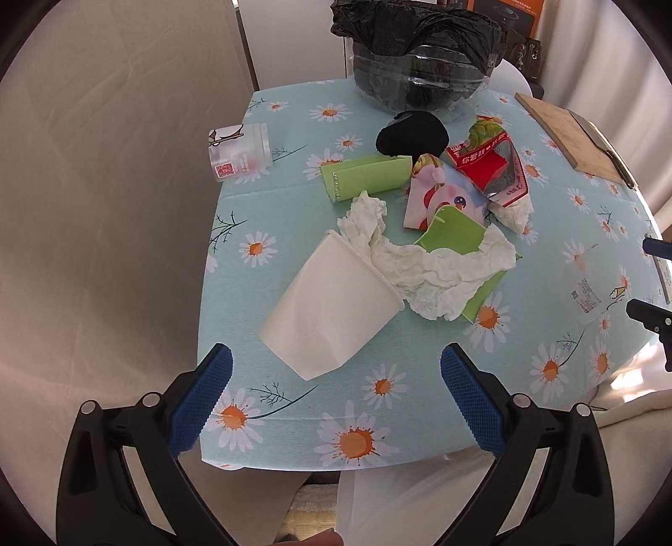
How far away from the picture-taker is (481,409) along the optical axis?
2.72 inches

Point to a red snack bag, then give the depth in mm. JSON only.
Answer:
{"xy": [492, 164], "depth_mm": 203}

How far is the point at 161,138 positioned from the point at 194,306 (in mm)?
385

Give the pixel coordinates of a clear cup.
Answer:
(240, 151)

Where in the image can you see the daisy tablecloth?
(294, 378)

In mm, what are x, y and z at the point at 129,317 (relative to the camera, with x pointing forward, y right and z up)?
(304, -319, -68)

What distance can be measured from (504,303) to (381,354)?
0.430 feet

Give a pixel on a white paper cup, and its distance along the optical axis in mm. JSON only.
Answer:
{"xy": [332, 303], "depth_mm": 171}

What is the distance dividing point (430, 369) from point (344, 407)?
77 millimetres

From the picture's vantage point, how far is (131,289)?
0.321 meters

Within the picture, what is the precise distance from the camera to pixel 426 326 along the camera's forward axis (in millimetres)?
210

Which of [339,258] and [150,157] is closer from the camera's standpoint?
[339,258]

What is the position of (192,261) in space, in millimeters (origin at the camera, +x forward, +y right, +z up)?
(543, -336, 28)

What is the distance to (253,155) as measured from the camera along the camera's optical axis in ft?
0.846

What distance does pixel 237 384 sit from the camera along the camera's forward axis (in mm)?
197

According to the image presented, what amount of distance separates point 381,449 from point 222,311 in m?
0.186

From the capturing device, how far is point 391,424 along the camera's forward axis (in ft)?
0.583

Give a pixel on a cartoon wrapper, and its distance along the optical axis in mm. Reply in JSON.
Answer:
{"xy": [445, 198], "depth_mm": 225}

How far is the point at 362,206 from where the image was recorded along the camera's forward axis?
0.223 m

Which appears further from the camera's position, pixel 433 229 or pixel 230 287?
pixel 230 287

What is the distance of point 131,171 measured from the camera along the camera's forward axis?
320 millimetres

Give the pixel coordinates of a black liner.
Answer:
[420, 46]

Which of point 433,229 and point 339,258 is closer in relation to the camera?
point 339,258
